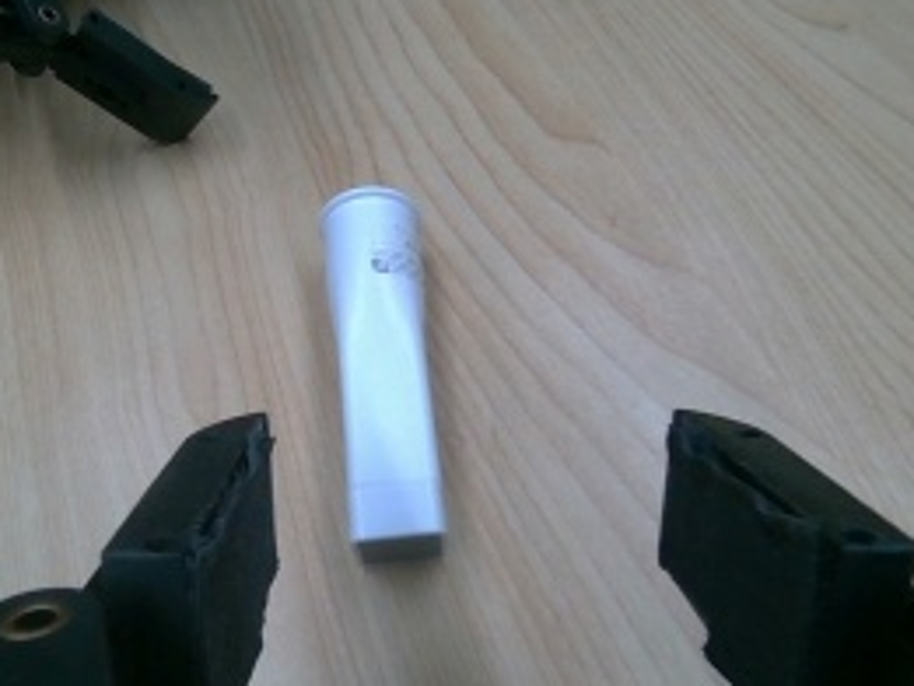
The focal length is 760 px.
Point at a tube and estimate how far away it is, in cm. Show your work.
Position in the image: (379, 365)
Opposite edges: (342, 377), (430, 369)
Size in the image = sqrt((430 - 342)^2 + (377 - 369)^2) = 88 px
Physical size ≈ 1.9 cm
Distance = focal length * physical size / size in the image = 760 * 1.9 / 88 = 16.4 cm
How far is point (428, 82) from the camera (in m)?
0.242
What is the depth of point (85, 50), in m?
0.207
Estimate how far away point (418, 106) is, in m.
0.237
